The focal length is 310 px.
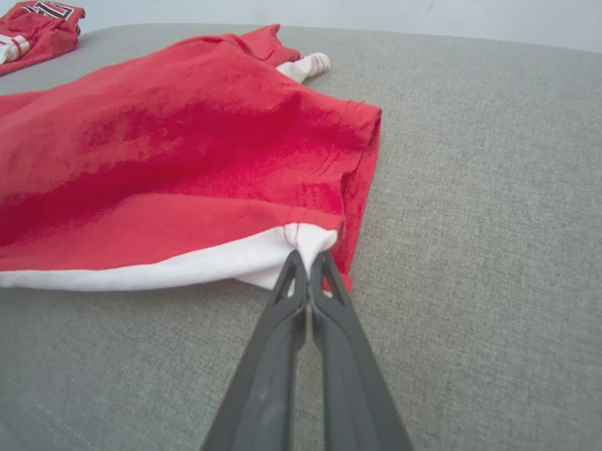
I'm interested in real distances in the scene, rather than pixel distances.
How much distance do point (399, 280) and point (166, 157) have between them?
0.14m

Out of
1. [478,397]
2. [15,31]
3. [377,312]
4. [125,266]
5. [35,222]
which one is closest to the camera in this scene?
[478,397]

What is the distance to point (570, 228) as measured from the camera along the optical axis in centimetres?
13.4

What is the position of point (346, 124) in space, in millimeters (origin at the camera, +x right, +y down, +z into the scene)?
(25, -54, 170)

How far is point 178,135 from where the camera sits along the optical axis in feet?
0.57

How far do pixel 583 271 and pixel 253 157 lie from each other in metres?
0.17

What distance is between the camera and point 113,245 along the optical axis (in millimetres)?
160

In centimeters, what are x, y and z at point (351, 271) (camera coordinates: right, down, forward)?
(2.3, 2.1, 13.7)

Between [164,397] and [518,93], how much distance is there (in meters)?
0.28

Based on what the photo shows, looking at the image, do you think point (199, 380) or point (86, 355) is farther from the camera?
point (86, 355)

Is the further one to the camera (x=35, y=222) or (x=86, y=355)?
(x=35, y=222)

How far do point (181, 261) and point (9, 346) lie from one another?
0.12 meters

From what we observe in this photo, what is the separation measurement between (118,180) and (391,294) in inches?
6.00

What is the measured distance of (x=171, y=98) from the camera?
0.552 feet

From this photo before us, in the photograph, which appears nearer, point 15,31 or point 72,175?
point 72,175

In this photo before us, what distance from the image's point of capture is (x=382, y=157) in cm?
18.1

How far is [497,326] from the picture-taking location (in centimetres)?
11.2

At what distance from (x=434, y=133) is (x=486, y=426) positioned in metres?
0.16

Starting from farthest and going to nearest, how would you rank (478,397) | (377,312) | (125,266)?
(125,266)
(377,312)
(478,397)

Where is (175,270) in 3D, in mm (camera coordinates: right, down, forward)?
(-53, 19, 135)

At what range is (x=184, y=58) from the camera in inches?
7.30

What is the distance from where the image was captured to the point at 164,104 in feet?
0.55

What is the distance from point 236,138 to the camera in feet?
0.59
